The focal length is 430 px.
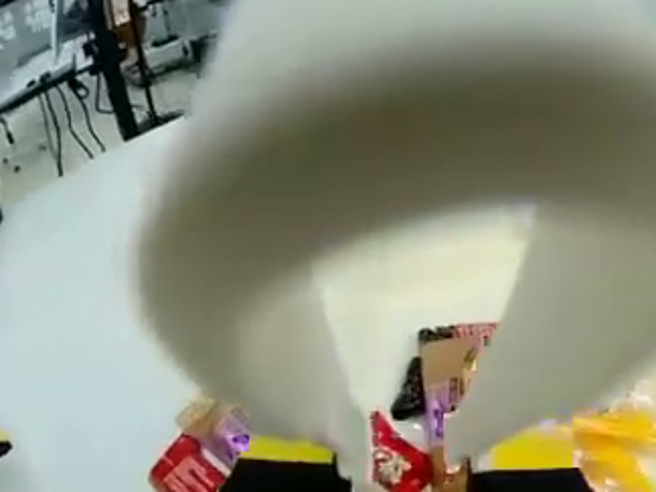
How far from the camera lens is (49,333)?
28.4 cm

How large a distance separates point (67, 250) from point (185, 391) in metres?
0.233

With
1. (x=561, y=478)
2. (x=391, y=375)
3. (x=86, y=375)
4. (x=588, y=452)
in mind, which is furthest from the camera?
(x=86, y=375)

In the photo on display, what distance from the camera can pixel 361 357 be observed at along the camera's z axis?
8.67 inches

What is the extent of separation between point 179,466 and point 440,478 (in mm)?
123

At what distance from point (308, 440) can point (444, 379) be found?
0.123m

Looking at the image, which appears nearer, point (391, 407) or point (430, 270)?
point (391, 407)

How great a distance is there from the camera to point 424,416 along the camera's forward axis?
7.19 inches

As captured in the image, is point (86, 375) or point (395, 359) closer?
point (395, 359)

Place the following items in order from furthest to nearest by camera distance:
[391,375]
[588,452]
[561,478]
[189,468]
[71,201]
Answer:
[71,201]
[391,375]
[189,468]
[588,452]
[561,478]

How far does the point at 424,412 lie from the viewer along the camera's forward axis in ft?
0.603

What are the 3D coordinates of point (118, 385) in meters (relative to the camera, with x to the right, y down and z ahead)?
(-0.137, 0.089, 0.241)

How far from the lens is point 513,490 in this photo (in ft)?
0.224

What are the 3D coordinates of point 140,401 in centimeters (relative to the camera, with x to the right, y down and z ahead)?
(-11.7, 9.4, 23.1)

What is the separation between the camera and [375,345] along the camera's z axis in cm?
22.6

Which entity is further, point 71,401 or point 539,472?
point 71,401

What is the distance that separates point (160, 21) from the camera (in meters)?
3.726

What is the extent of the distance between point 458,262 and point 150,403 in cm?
21.0

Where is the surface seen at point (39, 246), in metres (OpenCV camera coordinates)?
(-0.313, 0.003, 0.383)

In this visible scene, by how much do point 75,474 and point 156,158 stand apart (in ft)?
1.261

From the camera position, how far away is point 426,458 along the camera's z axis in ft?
0.530

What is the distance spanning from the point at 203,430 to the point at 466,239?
194 millimetres

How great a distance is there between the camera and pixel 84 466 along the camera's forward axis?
0.644ft
